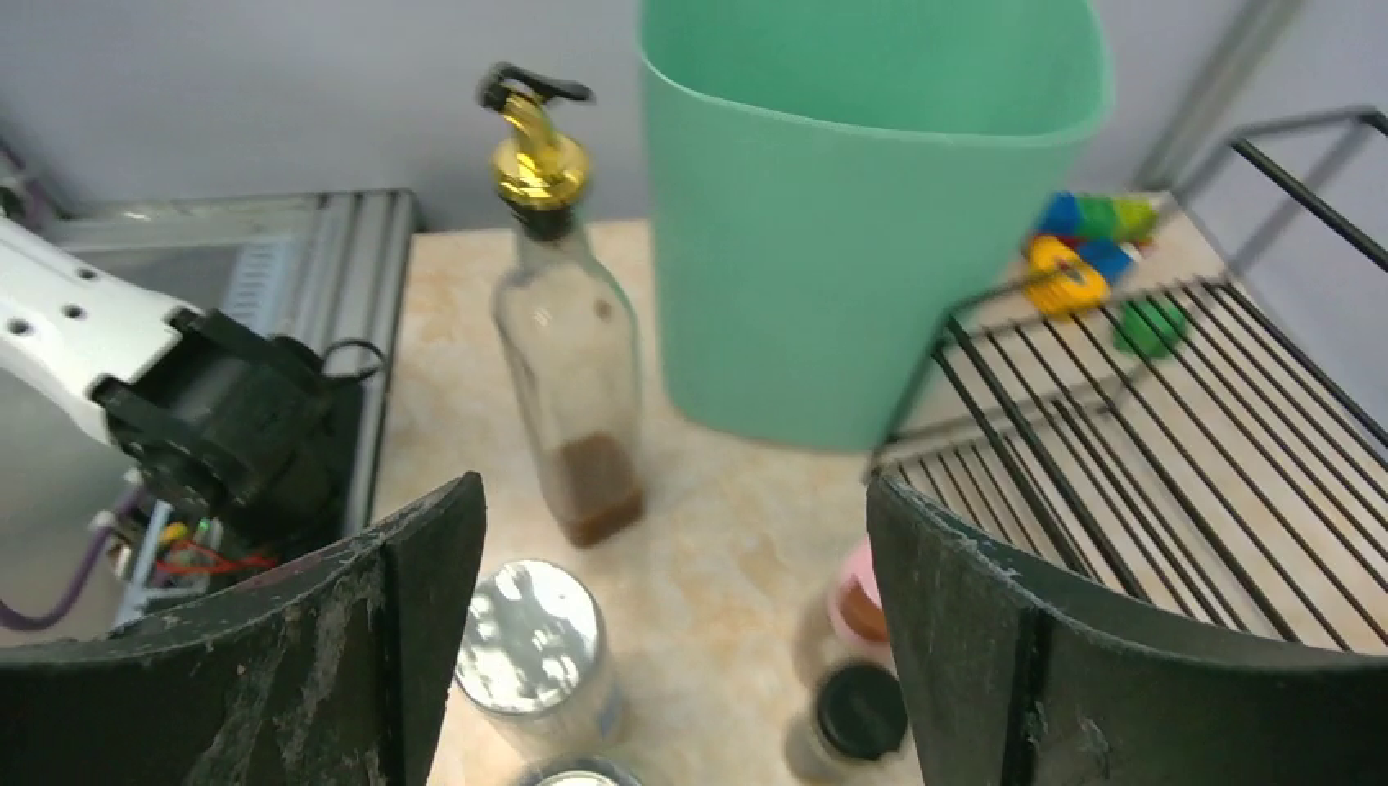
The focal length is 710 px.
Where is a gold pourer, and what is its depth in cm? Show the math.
Location: (542, 167)
Edge pixels: (532, 210), (535, 74)
Span in the image = √((535 - 532)² + (210 - 74)²) = 136 px
Real span ≈ 4.4 cm
Depth = focal length · real span / span in the image = 710 · 4.4 / 136 = 23.0 cm
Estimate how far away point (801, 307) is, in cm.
35.7
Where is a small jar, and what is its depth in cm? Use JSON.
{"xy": [845, 732], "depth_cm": 28.7}
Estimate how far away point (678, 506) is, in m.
0.460
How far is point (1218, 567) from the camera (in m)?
0.448
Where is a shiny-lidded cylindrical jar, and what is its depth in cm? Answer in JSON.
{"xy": [537, 675], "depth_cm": 25.3}
